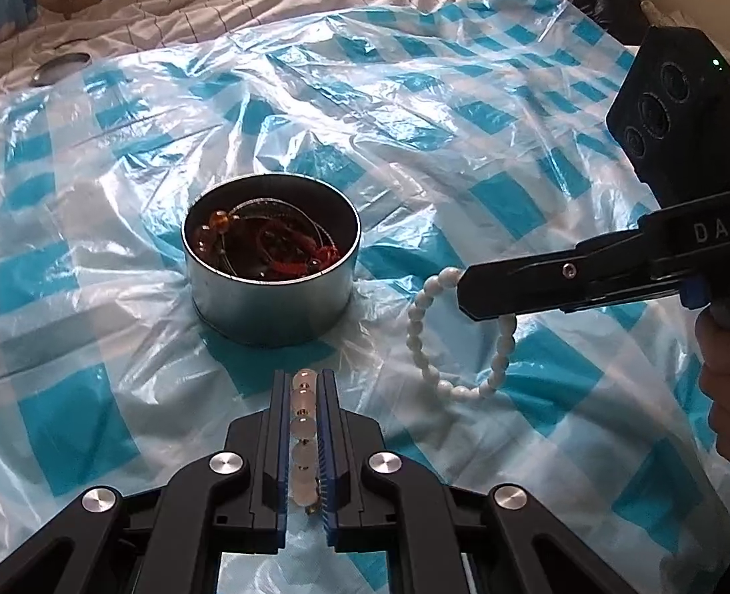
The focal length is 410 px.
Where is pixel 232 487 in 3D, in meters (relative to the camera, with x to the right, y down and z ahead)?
(-0.025, 0.038, 0.072)

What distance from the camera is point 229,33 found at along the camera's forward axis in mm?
519

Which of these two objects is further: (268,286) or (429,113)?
(429,113)

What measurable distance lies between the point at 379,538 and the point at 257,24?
2.328 feet

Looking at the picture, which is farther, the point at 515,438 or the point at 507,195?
the point at 507,195

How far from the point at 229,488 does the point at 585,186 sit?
404mm

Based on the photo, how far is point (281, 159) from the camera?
0.32 meters

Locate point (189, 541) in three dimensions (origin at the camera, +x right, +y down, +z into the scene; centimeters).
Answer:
(-2.7, 4.1, 5.5)

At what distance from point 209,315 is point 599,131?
52.9 cm

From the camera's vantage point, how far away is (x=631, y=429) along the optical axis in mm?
185

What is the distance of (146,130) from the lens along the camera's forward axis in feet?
1.07

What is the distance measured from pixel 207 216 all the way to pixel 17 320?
0.13 metres

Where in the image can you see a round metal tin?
(271, 271)

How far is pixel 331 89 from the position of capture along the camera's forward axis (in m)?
0.40

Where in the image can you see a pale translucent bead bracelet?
(304, 426)

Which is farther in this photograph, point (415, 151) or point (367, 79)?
point (367, 79)

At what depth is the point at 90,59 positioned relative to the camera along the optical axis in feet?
1.44

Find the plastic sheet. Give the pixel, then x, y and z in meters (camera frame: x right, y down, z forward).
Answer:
[32,312], at (-0.183, 0.011, 0.174)

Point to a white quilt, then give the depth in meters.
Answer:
[232, 5], 0.562 meters

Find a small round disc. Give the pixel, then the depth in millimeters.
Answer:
(61, 67), 420 millimeters

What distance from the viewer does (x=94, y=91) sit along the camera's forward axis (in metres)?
0.37

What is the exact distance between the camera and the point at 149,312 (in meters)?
0.20
